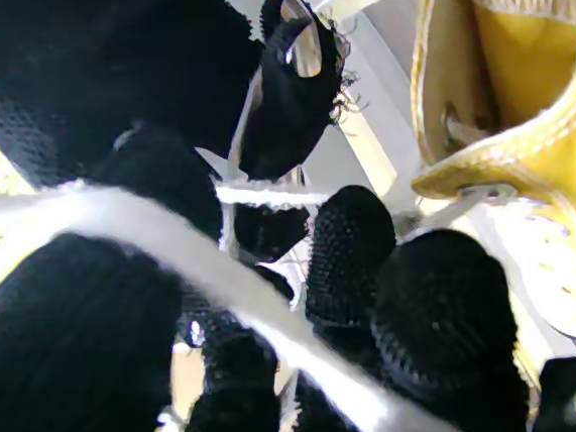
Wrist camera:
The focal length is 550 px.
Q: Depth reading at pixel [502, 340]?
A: I'd estimate 6.7 centimetres.
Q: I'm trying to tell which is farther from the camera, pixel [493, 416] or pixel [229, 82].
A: Pixel [229, 82], by depth.
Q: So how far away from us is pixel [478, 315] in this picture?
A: 6.7 centimetres or so.
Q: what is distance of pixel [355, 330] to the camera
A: 9.5 centimetres.
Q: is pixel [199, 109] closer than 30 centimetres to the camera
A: Yes.
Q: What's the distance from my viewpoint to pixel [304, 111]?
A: It's roughly 14.9 centimetres from the lens.
